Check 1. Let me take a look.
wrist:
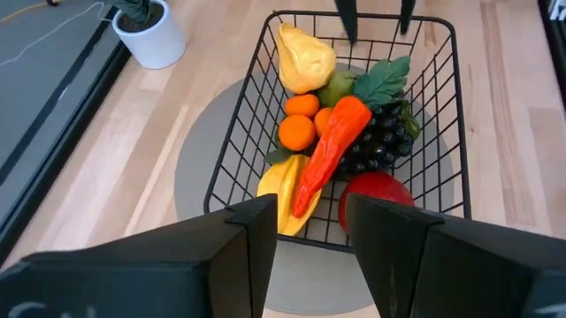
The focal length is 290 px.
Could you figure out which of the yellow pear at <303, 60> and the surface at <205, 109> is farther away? surface at <205, 109>
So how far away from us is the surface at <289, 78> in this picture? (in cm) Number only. 36
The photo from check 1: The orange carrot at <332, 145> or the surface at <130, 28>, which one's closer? orange carrot at <332, 145>
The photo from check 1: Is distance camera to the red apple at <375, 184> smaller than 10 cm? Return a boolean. False
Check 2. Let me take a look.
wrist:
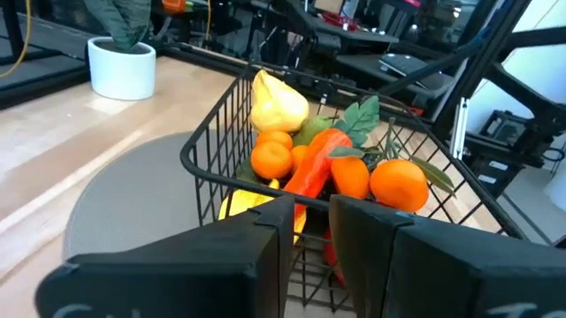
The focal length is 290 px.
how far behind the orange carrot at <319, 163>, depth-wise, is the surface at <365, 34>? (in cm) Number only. 82
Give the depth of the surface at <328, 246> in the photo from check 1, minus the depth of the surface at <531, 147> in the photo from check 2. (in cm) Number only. -48
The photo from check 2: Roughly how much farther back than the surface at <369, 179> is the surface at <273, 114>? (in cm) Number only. 10
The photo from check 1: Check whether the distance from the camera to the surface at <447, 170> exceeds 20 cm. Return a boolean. True
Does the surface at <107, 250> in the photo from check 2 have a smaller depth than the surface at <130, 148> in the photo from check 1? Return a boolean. True
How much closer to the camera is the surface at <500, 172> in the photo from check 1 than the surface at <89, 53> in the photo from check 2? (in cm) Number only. 7
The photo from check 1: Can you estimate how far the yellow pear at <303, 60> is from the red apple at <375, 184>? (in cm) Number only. 17
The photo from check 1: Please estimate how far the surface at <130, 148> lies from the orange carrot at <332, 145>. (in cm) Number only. 32
